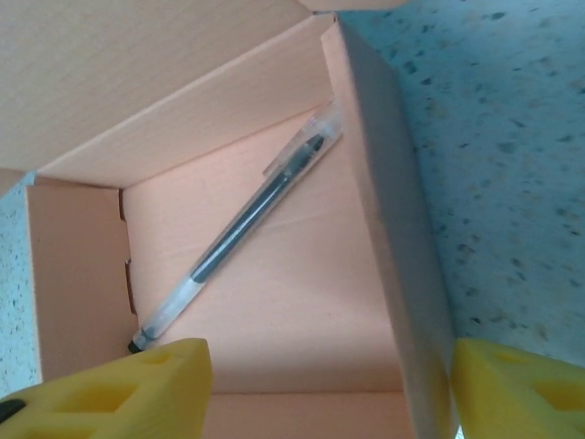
Robot, is the pen under 100 millimeters from your finger tips?
yes
Given the gripper's current pointing direction, how far ahead of the fingertips is the box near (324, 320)? A rough figure will do.
39 millimeters
